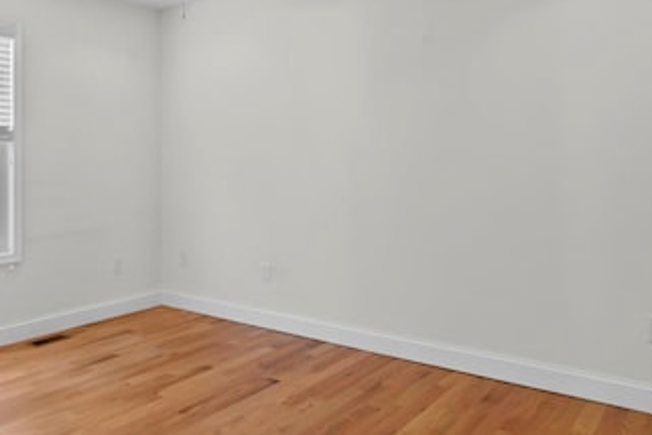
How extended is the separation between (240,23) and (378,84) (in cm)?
125

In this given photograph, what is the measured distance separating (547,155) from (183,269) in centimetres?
285

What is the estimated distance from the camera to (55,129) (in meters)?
4.00

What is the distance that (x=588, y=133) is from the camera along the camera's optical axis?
3289mm

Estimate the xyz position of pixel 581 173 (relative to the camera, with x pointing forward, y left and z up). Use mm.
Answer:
(3326, -1284, 240)

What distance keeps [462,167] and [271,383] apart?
65.0 inches

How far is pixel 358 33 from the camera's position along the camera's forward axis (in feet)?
12.8

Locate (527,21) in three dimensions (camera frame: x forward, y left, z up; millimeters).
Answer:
(3395, -1064, 1077)

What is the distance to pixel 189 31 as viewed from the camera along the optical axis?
4.62m

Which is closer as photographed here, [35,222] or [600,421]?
[600,421]

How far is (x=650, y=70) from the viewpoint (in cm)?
312

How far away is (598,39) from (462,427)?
6.66ft

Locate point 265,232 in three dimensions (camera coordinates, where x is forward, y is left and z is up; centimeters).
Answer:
(440, 47, -10)

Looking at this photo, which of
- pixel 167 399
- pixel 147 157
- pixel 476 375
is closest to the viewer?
pixel 167 399

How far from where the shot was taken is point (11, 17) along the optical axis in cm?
362

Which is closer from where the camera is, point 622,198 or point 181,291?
point 622,198

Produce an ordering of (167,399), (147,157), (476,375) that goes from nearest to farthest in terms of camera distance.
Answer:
(167,399)
(476,375)
(147,157)

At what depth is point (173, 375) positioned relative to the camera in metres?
3.38

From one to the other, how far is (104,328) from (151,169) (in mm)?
1367

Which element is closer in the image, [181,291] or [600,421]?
[600,421]

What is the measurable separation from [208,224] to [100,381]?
1.72m

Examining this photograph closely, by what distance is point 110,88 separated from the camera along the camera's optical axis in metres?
4.38

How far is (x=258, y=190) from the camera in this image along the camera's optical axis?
440 centimetres
